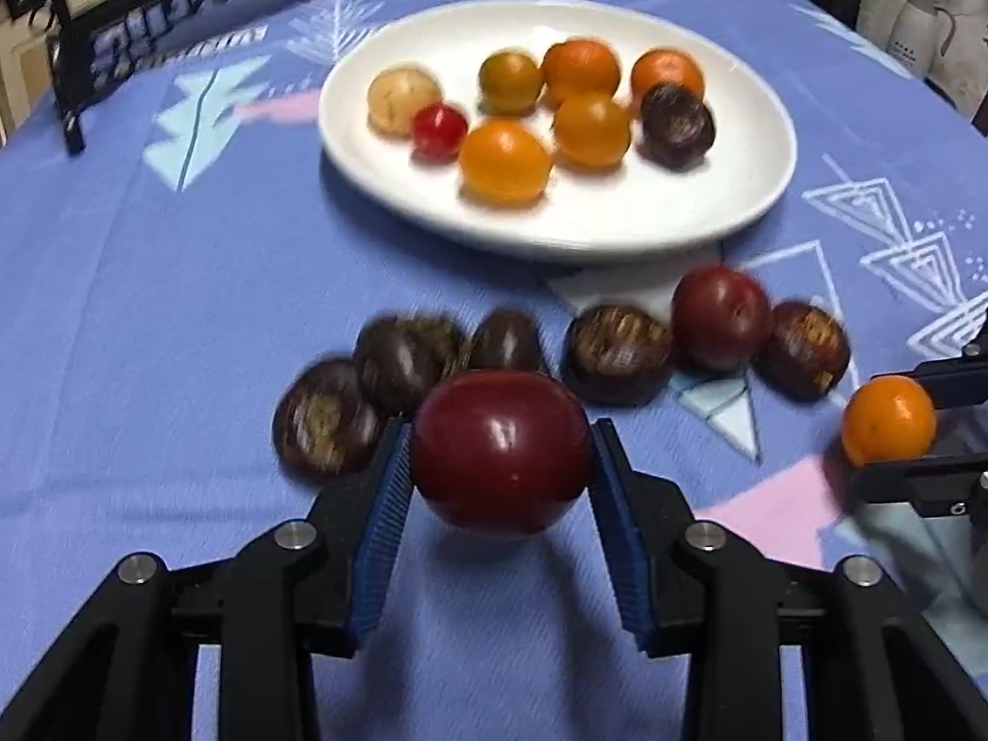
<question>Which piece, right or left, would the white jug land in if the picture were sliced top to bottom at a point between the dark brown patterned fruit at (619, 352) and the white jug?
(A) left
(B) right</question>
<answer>B</answer>
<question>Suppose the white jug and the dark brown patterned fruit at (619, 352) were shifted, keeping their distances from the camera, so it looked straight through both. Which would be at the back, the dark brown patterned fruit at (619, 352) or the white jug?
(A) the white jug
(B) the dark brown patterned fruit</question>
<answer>A</answer>
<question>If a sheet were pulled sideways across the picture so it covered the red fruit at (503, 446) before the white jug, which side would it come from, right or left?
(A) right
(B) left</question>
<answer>B</answer>
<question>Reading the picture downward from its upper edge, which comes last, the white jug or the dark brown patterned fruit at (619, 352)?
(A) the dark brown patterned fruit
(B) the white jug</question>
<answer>A</answer>
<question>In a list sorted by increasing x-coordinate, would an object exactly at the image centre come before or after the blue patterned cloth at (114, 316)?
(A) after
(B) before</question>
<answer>A</answer>
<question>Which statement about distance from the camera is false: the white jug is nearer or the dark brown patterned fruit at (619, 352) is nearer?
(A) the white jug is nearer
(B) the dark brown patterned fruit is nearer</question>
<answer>A</answer>
